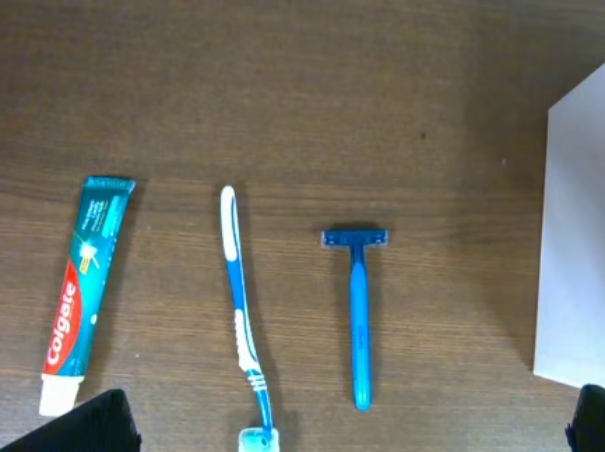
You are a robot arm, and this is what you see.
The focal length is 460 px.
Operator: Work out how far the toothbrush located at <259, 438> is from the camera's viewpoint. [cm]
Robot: That's 27.3 cm.
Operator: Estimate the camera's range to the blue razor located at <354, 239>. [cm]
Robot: That's 29.4 cm.
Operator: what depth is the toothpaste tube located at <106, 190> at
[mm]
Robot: Estimated at 284 mm.
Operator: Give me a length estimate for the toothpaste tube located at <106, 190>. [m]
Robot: 0.145 m end to end.
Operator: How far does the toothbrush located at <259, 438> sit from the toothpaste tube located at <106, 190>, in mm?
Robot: My estimate is 181 mm.
